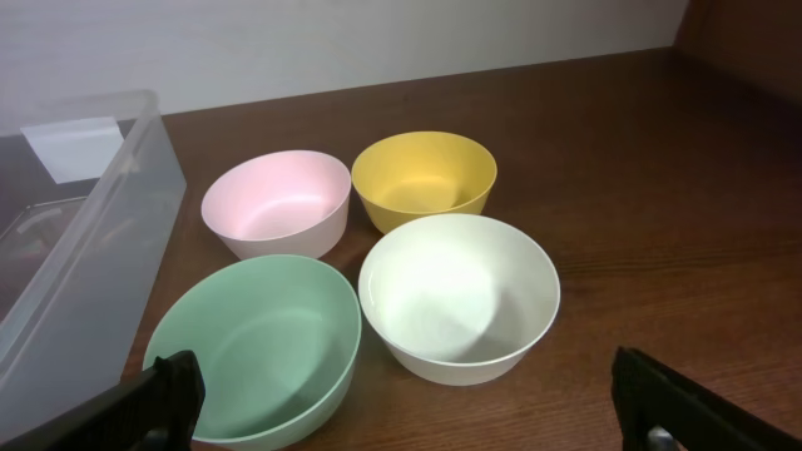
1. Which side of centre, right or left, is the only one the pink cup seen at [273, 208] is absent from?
right
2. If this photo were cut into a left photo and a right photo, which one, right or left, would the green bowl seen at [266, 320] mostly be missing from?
right
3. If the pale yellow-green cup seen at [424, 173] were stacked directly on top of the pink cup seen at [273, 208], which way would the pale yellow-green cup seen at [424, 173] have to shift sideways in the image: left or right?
left
